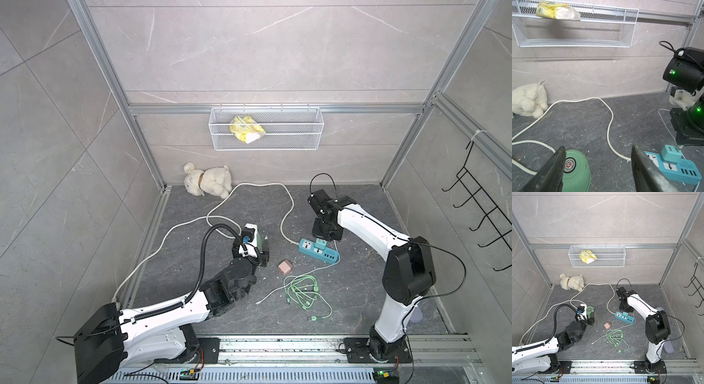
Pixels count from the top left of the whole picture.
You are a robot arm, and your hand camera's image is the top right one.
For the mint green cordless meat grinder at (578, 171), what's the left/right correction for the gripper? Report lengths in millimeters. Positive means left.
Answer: 41
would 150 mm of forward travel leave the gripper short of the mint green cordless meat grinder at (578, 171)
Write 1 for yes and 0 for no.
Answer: 0
